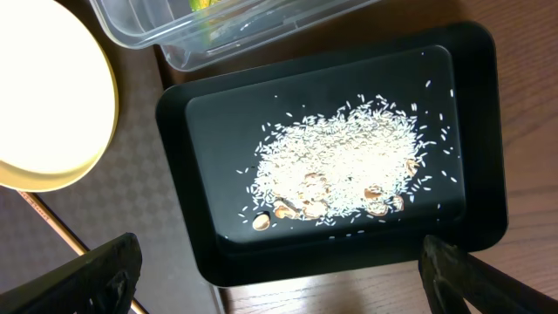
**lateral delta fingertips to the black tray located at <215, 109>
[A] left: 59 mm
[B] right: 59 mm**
A

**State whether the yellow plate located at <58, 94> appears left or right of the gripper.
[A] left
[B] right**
A

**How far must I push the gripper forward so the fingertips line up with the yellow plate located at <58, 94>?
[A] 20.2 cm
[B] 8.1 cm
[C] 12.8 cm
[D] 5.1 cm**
A

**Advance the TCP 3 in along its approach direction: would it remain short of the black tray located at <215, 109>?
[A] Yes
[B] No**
A

